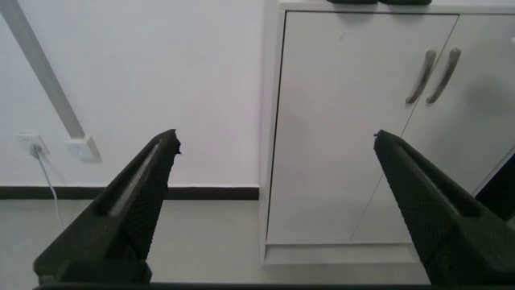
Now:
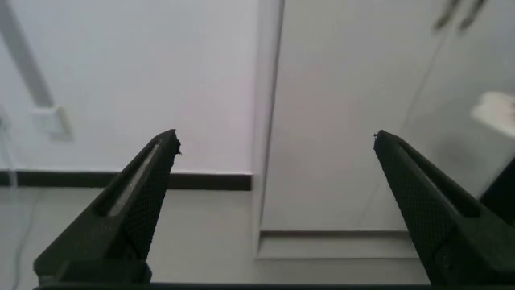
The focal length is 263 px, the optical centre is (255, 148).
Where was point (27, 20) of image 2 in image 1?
[63, 71]
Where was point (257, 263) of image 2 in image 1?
[264, 268]
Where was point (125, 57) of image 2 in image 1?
[146, 97]
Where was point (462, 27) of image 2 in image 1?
[429, 102]
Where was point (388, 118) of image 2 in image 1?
[370, 164]
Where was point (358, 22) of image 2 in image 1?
[342, 102]
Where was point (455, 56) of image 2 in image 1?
[424, 121]
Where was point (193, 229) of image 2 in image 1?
[208, 237]
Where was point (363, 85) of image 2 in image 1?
[348, 143]
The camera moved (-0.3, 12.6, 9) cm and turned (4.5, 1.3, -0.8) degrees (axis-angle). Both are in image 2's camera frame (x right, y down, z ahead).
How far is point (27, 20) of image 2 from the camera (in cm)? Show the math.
Same point in image 1: (63, 71)
Lens distortion: small
Corrected for the turn = (63, 71) rotated by (-4.5, -1.3, 0.8) degrees = (59, 89)
Disparity in y = 89 - 20 = 69 px
Pixels from centre = 89 - 148 = -59 px
Depth = (focal length * move down - pixels from centre * move ahead) / disparity = (263 * 12.6 - (-59) * 9) / 69 = (3313.8 - (-531)) / 69 = 3844.8 / 69 = 55.7 cm
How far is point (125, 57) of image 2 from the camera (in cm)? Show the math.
Same point in image 1: (146, 97)
Lens distortion: small
Corrected for the turn = (146, 97) rotated by (-4.5, -1.3, 0.8) degrees = (141, 116)
Disparity in y = 116 - 57 = 59 px
Pixels from centre = 116 - 148 = -32 px
Depth = (focal length * move down - pixels from centre * move ahead) / disparity = (263 * 12.6 - (-32) * 9) / 59 = (3313.8 - (-288)) / 59 = 3601.8 / 59 = 61.0 cm
